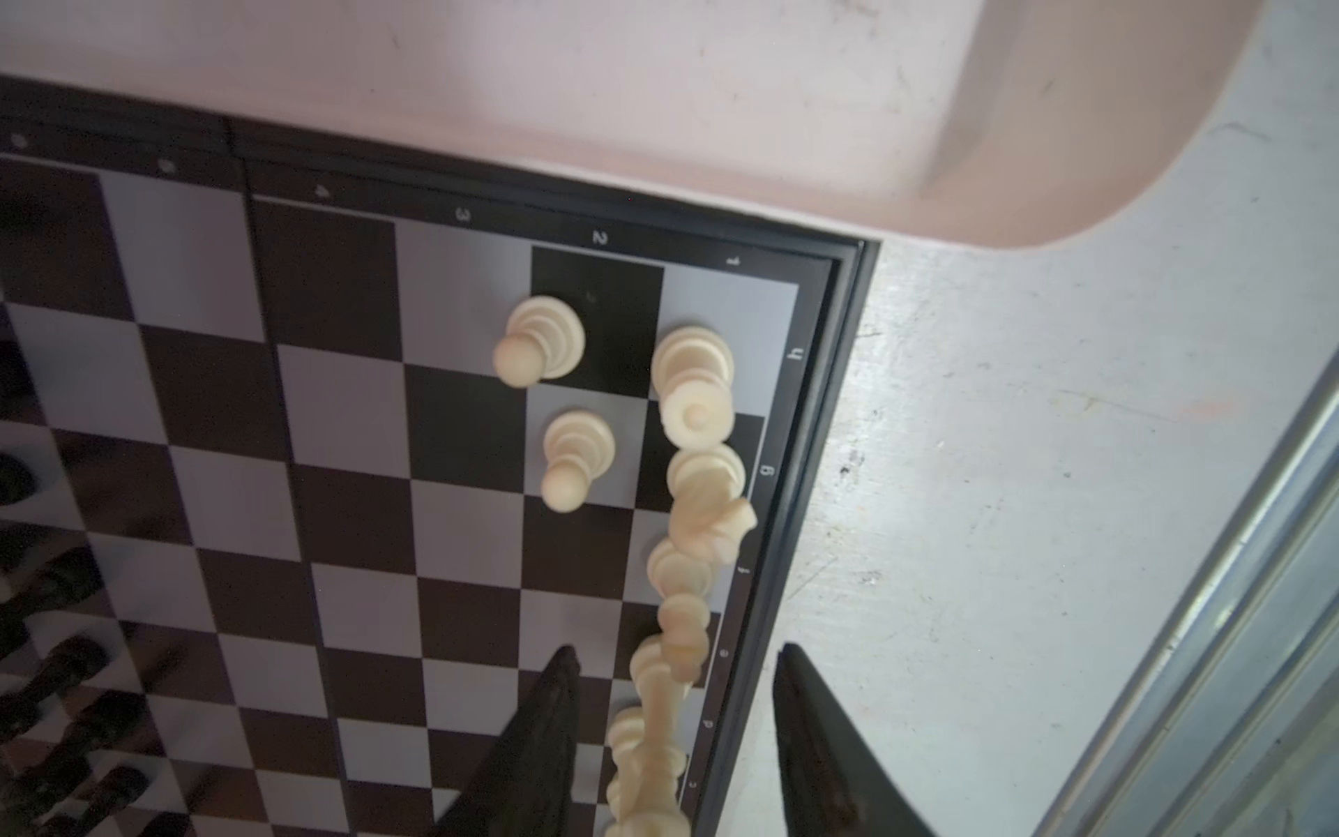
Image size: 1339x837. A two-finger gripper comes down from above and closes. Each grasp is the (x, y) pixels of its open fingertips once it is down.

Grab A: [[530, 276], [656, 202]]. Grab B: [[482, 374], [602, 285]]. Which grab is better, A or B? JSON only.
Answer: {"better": "B", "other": "finger_hits_object"}

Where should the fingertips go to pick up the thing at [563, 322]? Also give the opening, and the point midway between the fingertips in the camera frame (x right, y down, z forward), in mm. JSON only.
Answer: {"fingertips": [[488, 386], [606, 287]], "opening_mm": 32, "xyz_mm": [-26, -15, 95]}

